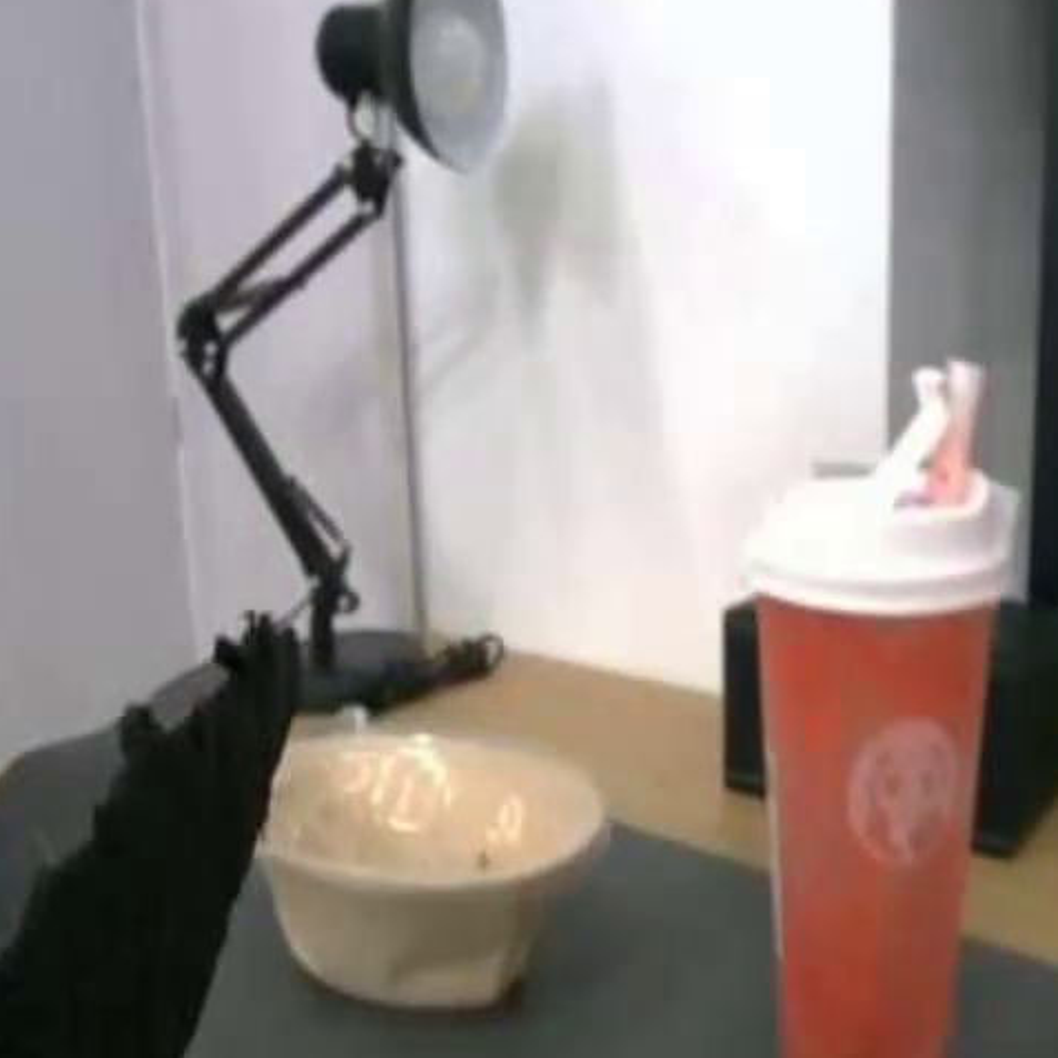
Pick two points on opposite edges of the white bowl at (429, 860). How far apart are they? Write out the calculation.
True span ~ 13.5 cm
Endpoints: (412, 1005), (445, 737)
Span in pixels = sqrt((445 - 412)**2 + (1005 - 737)**2) = 270 px
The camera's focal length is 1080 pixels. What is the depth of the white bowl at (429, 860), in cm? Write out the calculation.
Depth = focal length * true span / span in pixels = 1080 * 13.5 / 270 = 54.0 cm
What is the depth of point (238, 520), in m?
1.273
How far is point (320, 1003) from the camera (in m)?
0.529
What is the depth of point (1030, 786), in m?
0.635
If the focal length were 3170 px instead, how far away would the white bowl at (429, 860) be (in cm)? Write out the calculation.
Depth = focal length * true span / span in pixels = 3170 * 13.5 / 270 = 158.5 cm
